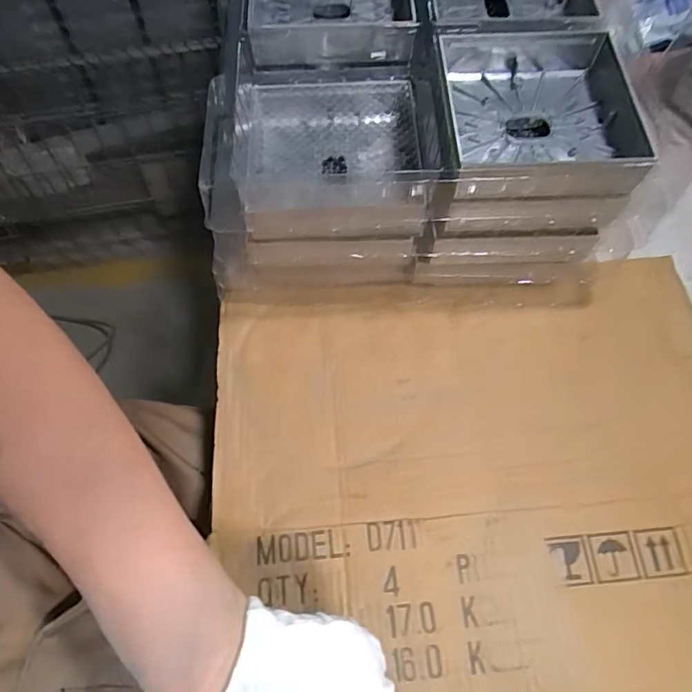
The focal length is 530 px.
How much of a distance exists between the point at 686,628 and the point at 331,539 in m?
0.25

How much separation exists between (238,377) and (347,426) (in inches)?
3.94

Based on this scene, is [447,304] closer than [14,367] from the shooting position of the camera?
No

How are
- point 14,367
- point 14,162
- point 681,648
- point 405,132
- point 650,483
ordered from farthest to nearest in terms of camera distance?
point 14,162
point 405,132
point 650,483
point 681,648
point 14,367

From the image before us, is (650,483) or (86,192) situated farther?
(86,192)

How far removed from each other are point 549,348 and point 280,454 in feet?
0.81

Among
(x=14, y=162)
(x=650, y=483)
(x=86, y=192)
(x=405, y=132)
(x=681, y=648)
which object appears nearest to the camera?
(x=681, y=648)

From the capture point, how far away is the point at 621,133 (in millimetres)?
408

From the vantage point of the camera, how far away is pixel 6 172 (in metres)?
1.09

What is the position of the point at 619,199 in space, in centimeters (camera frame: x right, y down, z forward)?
(19.9, -10.7, 38.4)

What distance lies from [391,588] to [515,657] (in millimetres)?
93

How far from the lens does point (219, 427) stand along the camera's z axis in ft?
1.41

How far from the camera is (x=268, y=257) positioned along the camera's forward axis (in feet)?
1.42

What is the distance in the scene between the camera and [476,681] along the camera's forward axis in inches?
13.85

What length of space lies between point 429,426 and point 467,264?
0.14 m

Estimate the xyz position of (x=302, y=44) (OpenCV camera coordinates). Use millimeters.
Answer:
(-35, -245, 428)

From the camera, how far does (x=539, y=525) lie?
393 millimetres

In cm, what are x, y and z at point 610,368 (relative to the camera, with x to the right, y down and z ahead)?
(22.7, 1.9, 45.2)

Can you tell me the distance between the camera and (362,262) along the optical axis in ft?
1.45

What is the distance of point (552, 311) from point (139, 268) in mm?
1007

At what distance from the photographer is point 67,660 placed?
30.5 cm

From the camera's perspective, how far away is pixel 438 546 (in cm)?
38.5

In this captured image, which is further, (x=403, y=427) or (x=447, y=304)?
(x=447, y=304)
